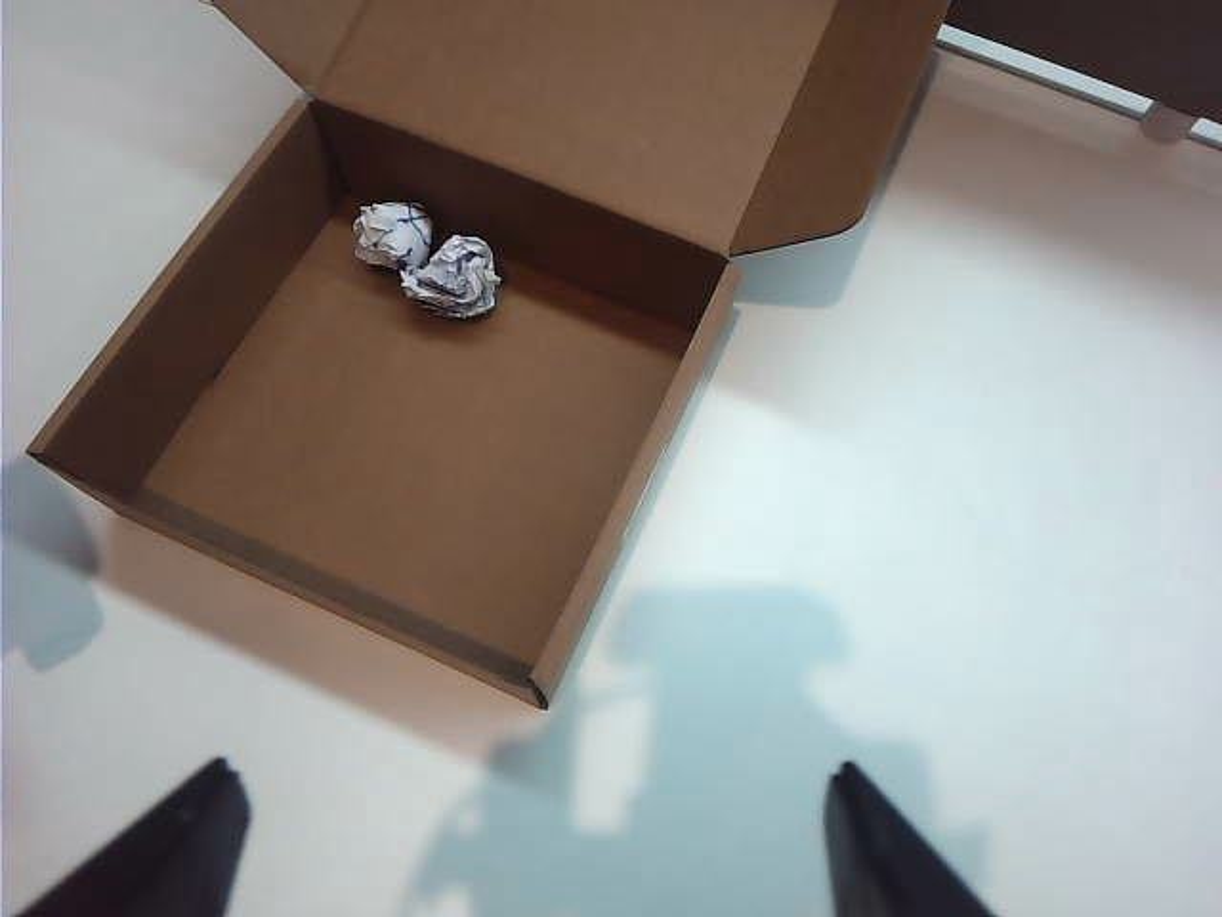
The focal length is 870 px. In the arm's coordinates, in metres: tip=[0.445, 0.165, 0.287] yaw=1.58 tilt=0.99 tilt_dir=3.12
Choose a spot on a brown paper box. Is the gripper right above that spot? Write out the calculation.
Brown paper box: at (231, 325)
Where the gripper would land: (567, 845)
Error right in the picture ≈ -0.159 m
Error up in the picture ≈ 0.207 m
Picture right, in the arm's axes = (cos(yaw), sin(yaw)) = (cos(1.58), sin(1.58)) = (-0.009, 1.000)
Picture up, in the arm's axes = (-sin(yaw), cos(yaw)) = (-1.000, -0.009)
Move = error right · picture right + error up · picture up = -0.159 · (-0.009, 1.000) + 0.207 · (-1.000, -0.009) = (-0.206, -0.161) m
Goal = tip + move = (0.445, 0.165) + (-0.206, -0.161) = (0.239, 0.004) m
Distance to move = √((-0.206)² + (-0.161)²) = 0.261 m
Lined up (within 0.02 m)? 0.261 ≥ 0.02, so no
